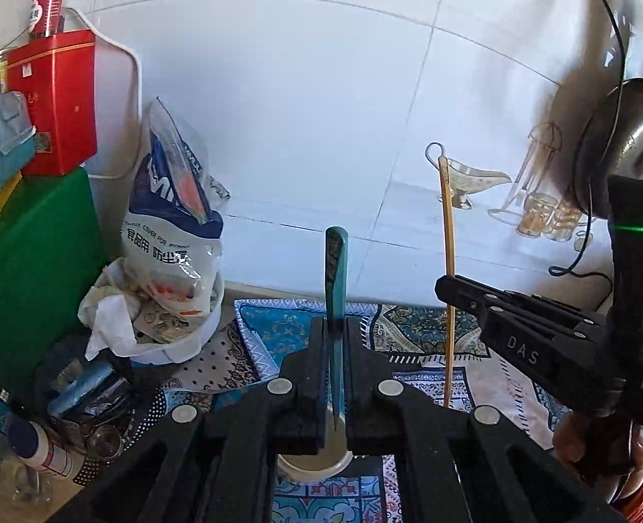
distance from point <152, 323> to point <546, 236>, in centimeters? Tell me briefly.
Just about 60.8 cm.
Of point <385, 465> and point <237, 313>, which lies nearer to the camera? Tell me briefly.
Going with point <385, 465>.
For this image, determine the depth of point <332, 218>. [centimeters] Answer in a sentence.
I'd say 41.6 cm.
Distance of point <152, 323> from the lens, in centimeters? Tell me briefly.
Depth: 37.0 cm.
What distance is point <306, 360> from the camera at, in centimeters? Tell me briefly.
9.7 cm.
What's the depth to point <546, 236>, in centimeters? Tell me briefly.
About 40.5 cm from the camera.
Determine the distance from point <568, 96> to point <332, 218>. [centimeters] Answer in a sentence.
That's roughly 37.6 cm.
